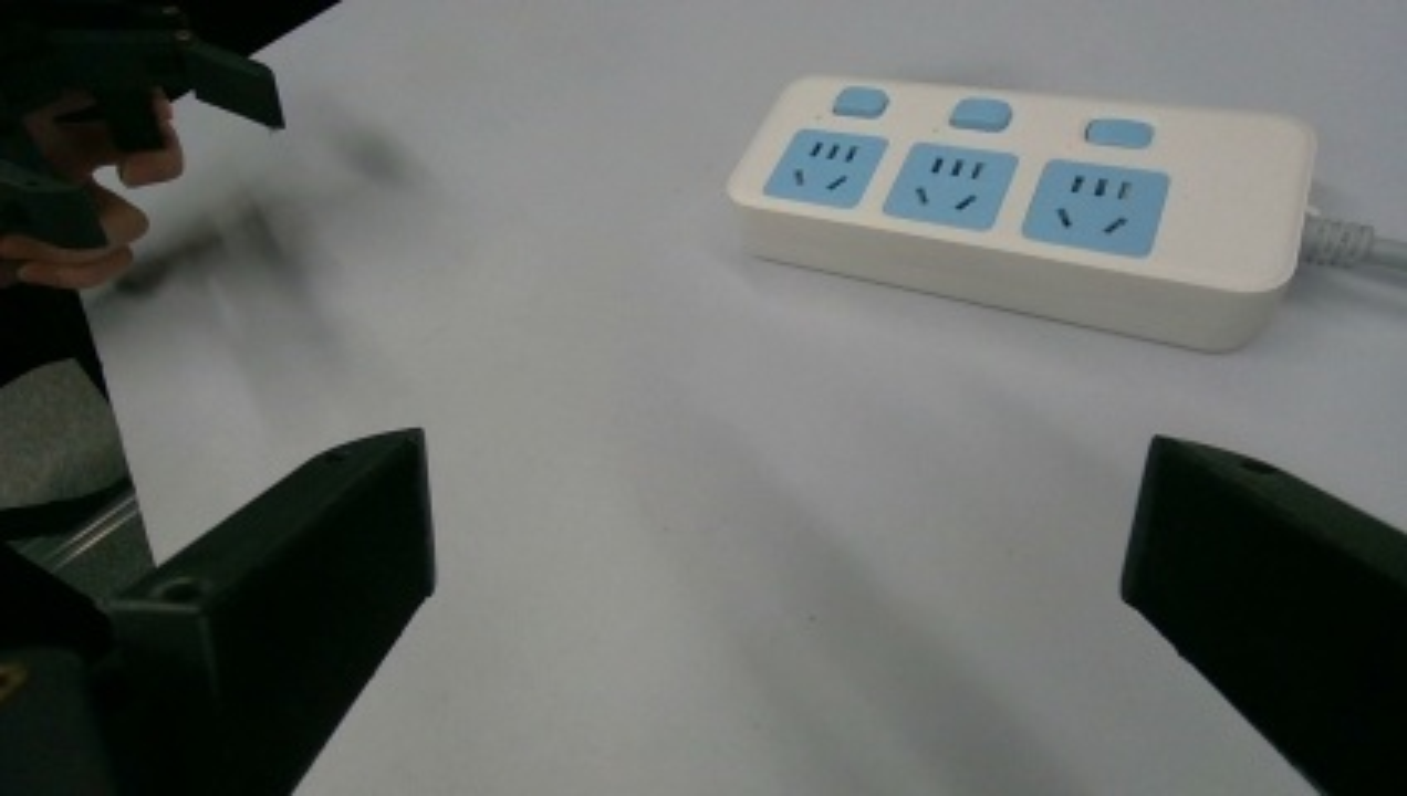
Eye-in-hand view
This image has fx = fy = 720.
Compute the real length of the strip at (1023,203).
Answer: around 16.5 centimetres
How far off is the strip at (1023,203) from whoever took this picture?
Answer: around 21.5 centimetres
